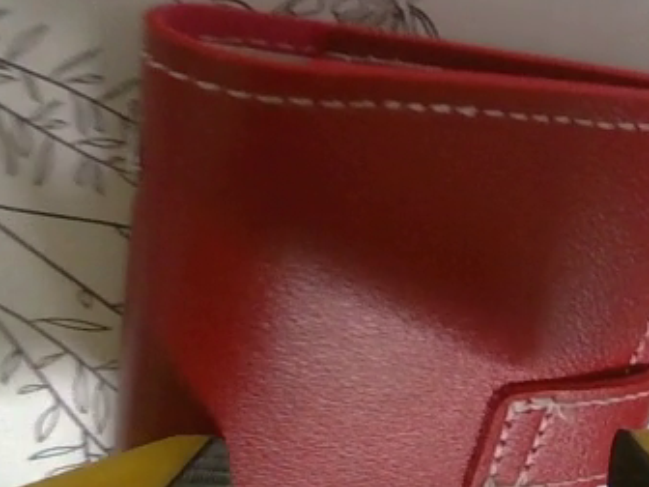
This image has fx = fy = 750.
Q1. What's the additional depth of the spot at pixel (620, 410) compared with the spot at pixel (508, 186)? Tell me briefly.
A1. My estimate is 2.3 cm.

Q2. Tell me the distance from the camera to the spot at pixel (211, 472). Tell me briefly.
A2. I'd say 9.0 cm.

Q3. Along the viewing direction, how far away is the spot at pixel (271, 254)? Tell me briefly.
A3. Roughly 8.4 cm.

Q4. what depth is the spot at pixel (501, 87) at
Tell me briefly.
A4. Looks like 7.9 cm.

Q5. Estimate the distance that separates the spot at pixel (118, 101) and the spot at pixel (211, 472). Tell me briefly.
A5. I get 4.4 cm.

